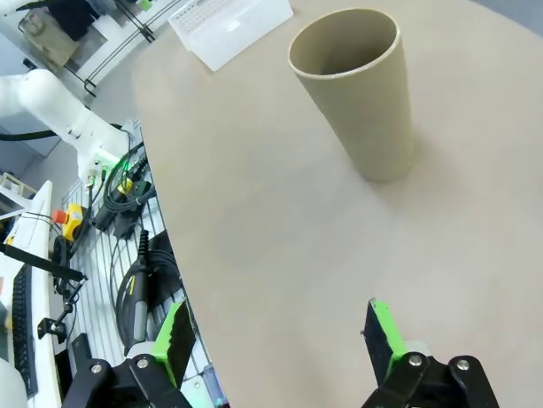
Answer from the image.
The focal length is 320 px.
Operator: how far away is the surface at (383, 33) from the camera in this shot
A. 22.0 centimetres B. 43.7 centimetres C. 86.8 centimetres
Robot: A
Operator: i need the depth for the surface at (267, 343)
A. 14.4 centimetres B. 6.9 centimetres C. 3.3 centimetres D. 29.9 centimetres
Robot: D
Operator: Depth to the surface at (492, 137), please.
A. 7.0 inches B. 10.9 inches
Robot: B
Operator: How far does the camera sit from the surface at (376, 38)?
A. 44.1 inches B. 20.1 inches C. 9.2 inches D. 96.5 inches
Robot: C
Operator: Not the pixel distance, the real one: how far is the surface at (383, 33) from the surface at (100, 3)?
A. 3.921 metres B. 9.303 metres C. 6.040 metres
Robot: A
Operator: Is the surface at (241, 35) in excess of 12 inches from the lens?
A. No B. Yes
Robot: B
